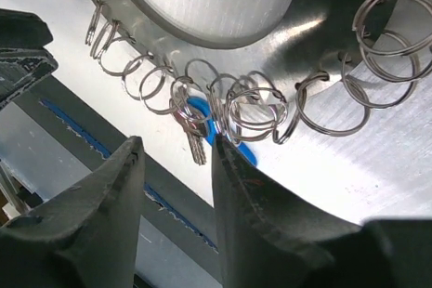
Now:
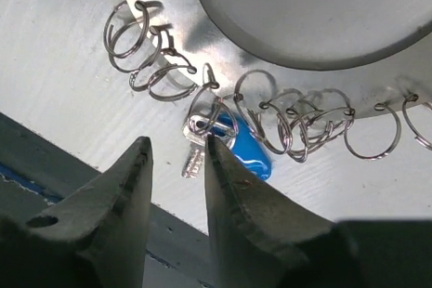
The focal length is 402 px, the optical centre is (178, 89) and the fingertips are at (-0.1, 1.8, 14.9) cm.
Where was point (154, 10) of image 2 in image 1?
[105, 9]
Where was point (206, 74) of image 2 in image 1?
[161, 61]
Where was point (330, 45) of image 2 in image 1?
[231, 22]
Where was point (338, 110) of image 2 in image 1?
[269, 93]
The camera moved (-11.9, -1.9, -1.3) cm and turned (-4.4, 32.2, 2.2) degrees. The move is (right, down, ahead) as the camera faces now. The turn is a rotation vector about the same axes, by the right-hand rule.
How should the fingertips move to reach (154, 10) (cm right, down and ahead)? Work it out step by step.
In image 1: (105, 9)
Lens distortion: small
Corrected for the turn = (105, 9) rotated by (4.4, -32.2, -2.2) degrees = (-202, -49)
Disparity in x = -202 - 154 = -356 px
Pixels from centre = -202 - 178 = -380 px
Depth = (focal length * move right - pixels from centre * move ahead) / disparity = (402 * (-11.9) - (-380) * (-1.3)) / (-356) = (-4783.8 - 494) / (-356) = -5277.8 / (-356) = 14.8 cm
Right of the camera = (x - centre x) * depth / focal length = (154 - 178) * 14.8 / 402 = -0.9 cm
Down from the camera = (y - centre y) * depth / focal length = (10 - 89) * 14.8 / 402 = -2.9 cm
Offset = (right, down, depth) - fingertips = (-0.9, -2.9, 14.8) - (-0.1, 1.8, 14.9) = (-0.8, -4.7, -0.1) cm
Between the fingers? no
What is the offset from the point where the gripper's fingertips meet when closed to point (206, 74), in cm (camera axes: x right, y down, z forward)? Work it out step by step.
In image 1: (161, 61)
Lens distortion: small
Corrected for the turn = (161, 61) rotated by (4.4, -32.2, -2.2) degrees = (-103, 25)
Disparity in x = -103 - 206 = -309 px
Pixels from centre = -103 - 178 = -281 px
Depth = (focal length * move right - pixels from centre * move ahead) / disparity = (402 * (-11.9) - (-281) * (-1.3)) / (-309) = (-4783.8 - 365.3) / (-309) = -5149.1 / (-309) = 16.7 cm
Right of the camera = (x - centre x) * depth / focal length = (206 - 178) * 16.7 / 402 = 1.2 cm
Down from the camera = (y - centre y) * depth / focal length = (74 - 89) * 16.7 / 402 = -0.6 cm
Offset = (right, down, depth) - fingertips = (1.2, -0.6, 16.7) - (-0.1, 1.8, 14.9) = (1.3, -2.4, 1.8) cm
Between the fingers? no
